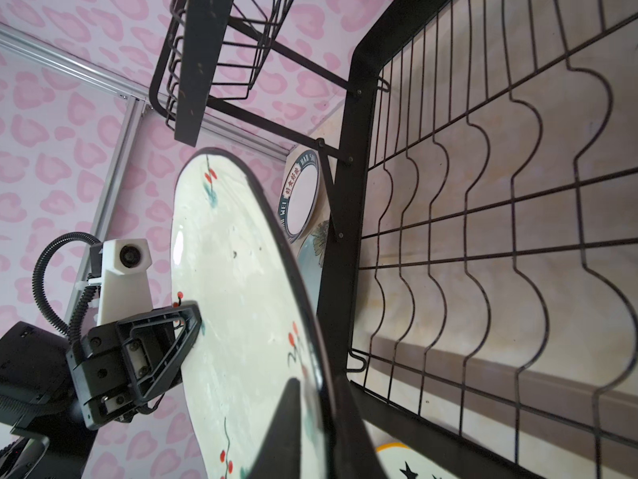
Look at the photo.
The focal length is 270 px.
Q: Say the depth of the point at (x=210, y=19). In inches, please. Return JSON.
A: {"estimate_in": 4.9}
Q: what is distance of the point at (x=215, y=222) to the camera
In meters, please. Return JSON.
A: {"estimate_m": 0.160}
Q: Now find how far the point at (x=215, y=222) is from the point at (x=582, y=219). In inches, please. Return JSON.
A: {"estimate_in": 9.1}
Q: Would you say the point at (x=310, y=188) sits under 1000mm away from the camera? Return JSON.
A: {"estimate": true}
